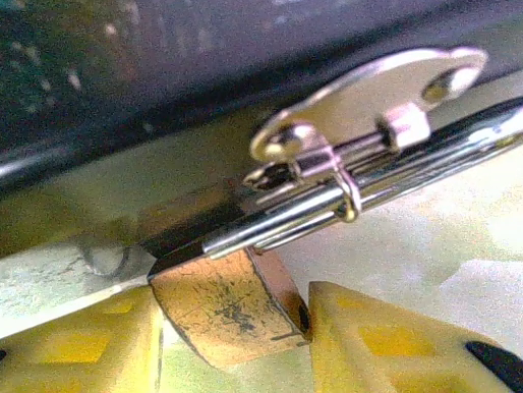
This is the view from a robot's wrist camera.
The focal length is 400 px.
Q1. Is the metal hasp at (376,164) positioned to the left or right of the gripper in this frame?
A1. Right

